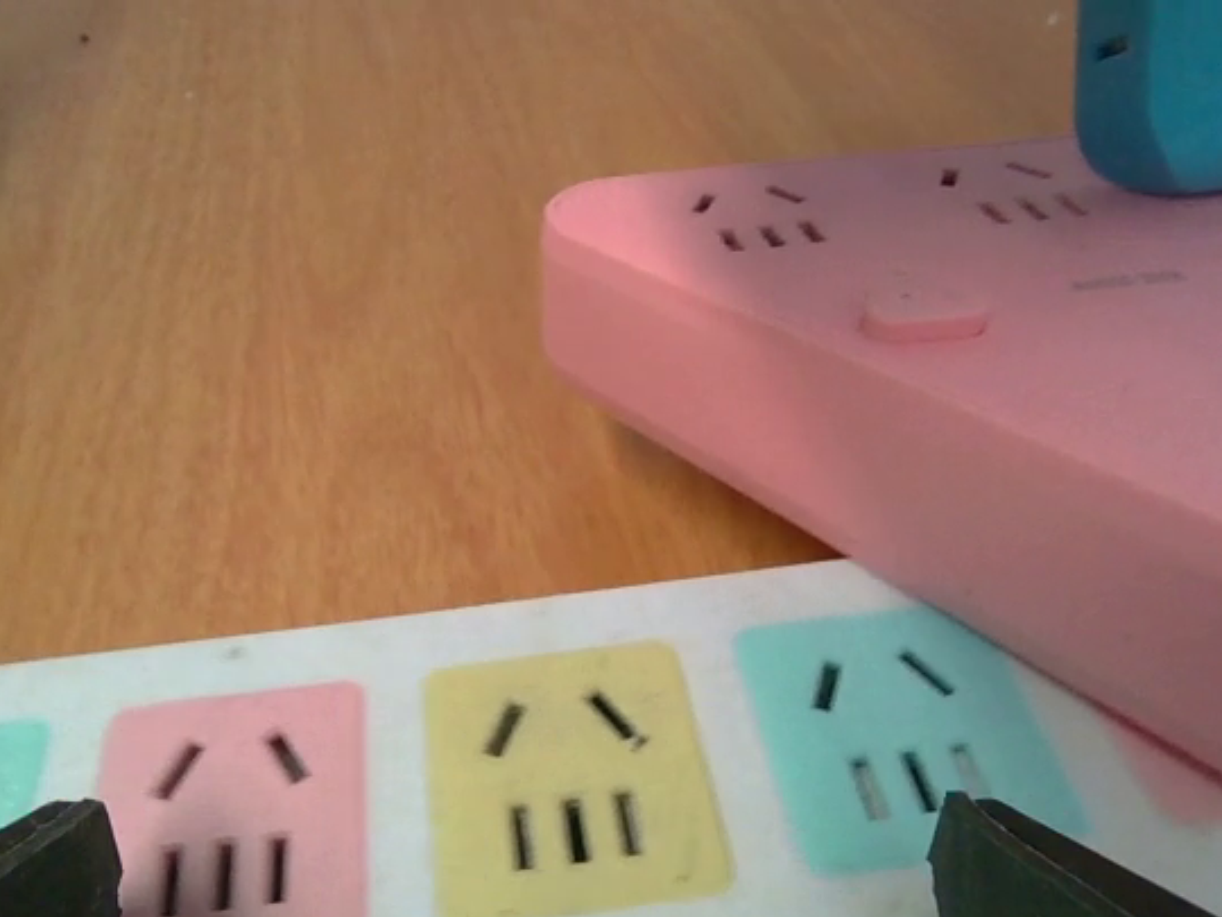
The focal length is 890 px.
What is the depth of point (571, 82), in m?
0.30
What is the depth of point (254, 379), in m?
0.21
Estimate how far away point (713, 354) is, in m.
0.13
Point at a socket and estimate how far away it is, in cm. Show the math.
Position in the image: (890, 712)
Edges: (770, 759), (1030, 709)
Apparent size = sqrt((1030 - 770)^2 + (759 - 709)^2) = 265 px
True size ≈ 3.4 cm
Distance from the camera = focal length * true size / apparent size = 890 * 3.4 / 265 = 11.4 cm
